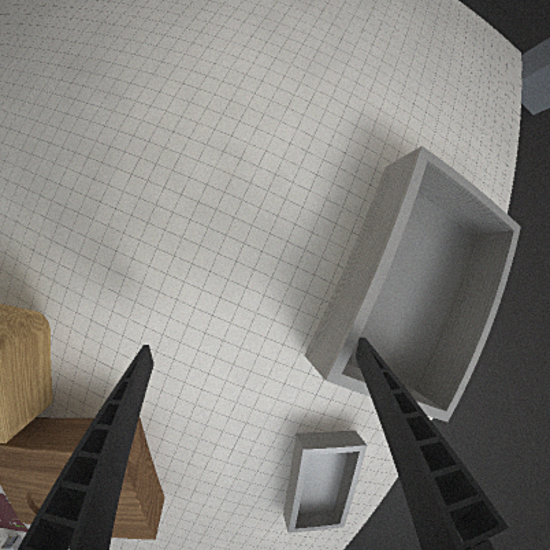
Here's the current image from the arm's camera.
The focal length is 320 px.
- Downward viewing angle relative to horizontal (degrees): 81°
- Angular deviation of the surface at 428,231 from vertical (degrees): 90°
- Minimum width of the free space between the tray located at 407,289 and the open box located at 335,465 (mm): 40 mm
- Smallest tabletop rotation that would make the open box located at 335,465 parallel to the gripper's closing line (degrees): 83°
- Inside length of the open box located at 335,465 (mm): 76 mm
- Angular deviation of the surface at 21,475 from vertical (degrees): 90°
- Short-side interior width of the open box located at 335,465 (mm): 37 mm
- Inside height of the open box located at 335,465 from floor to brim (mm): 18 mm
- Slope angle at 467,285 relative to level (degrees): 90°
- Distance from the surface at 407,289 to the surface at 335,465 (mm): 144 mm
